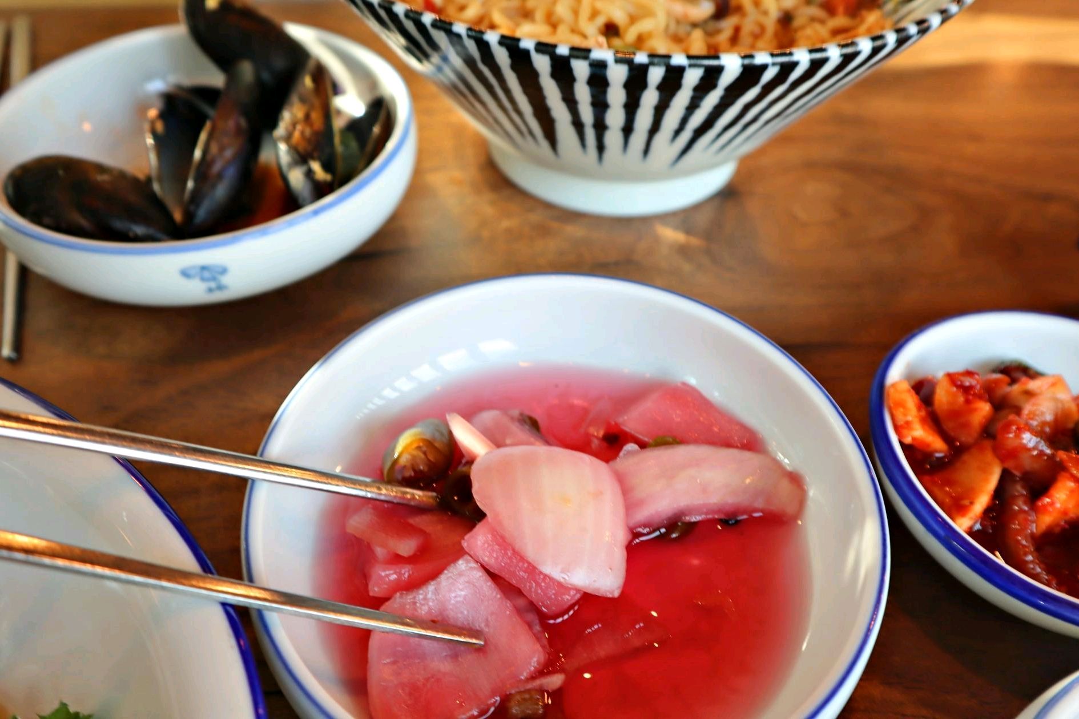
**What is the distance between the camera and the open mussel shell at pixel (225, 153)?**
about 29.1cm

